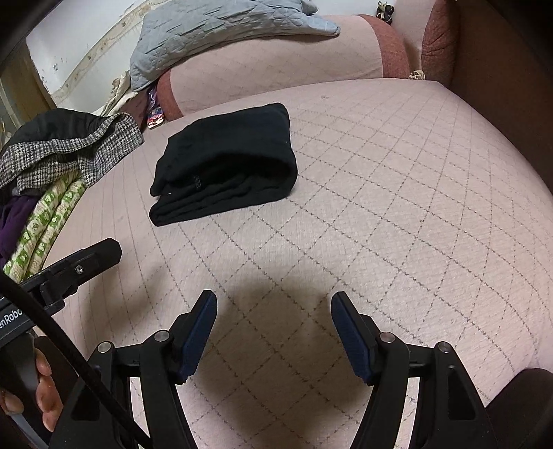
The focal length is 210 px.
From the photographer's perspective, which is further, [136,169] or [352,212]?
[136,169]

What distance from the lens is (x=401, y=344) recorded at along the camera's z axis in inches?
2.55

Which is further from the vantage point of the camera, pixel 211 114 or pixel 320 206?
pixel 211 114

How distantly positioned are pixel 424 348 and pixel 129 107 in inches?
32.54

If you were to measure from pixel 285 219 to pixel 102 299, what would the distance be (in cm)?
23.6

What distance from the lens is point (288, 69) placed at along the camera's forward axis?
1.406ft

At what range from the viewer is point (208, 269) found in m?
0.18

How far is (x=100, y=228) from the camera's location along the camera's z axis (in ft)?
0.95

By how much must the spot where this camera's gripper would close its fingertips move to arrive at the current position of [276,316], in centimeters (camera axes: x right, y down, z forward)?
(0.2, 1.8, 1.3)

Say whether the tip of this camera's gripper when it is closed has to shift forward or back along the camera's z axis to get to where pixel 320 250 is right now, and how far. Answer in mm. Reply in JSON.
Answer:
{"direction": "forward", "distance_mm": 35}

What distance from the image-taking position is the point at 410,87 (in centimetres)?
32.2

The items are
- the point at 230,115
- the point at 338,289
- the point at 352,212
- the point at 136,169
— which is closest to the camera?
the point at 338,289

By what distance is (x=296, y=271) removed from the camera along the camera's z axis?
0.522 feet

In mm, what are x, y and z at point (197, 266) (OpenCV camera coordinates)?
(-69, 26, 186)

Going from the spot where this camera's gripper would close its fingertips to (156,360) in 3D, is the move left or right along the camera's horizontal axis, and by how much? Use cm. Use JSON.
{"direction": "left", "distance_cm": 4.3}

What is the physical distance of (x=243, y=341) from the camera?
0.14 m

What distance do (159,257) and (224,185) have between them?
0.340 ft

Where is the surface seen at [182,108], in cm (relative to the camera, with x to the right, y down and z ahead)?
(-28.3, -40.7, 53.6)

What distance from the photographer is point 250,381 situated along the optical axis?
118mm

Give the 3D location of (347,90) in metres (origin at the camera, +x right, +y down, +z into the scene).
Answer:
(0.157, -0.308, 0.345)

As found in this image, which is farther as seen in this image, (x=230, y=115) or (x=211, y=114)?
(x=211, y=114)

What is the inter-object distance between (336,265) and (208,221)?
138mm

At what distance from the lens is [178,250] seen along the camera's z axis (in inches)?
8.05

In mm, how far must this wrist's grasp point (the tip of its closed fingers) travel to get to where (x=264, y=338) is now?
33

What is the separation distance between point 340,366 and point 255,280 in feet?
0.29

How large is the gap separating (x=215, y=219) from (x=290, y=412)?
0.19m

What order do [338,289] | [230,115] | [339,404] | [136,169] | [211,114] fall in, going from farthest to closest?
[211,114] → [136,169] → [230,115] → [338,289] → [339,404]
